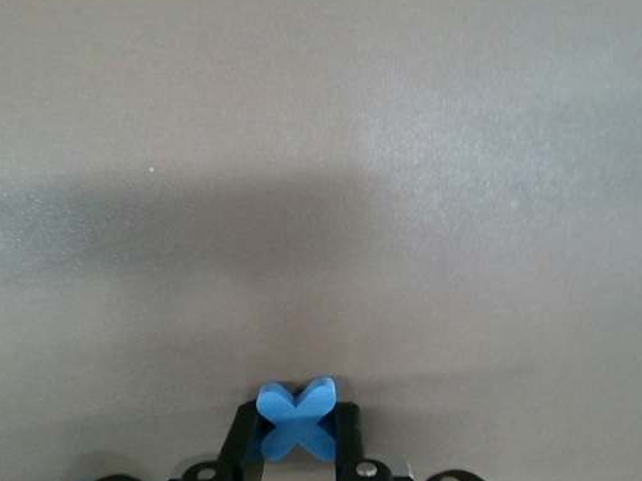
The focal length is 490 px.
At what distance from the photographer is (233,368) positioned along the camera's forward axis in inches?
6.15

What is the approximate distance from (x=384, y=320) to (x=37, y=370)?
0.11m

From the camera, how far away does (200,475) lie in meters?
0.11

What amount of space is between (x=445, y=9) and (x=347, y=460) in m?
0.13

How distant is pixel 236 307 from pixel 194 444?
0.05m

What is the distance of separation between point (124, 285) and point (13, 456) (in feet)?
0.23

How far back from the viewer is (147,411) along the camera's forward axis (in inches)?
6.23

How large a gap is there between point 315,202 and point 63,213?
7.8cm

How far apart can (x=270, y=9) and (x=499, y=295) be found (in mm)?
111

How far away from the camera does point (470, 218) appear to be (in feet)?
0.49

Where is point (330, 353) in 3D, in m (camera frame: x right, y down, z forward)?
(0.003, 0.036, 0.155)

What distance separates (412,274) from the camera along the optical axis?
0.499 ft

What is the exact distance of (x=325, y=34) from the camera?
147mm

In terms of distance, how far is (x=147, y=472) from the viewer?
160 millimetres

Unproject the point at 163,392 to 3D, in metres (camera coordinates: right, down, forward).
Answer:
(-0.050, 0.049, 0.157)

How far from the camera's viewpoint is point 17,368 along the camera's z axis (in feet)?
0.52

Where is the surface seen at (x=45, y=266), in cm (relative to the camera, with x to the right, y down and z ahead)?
(-8.6, 0.8, 15.5)

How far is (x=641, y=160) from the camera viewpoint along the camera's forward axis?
0.484 feet
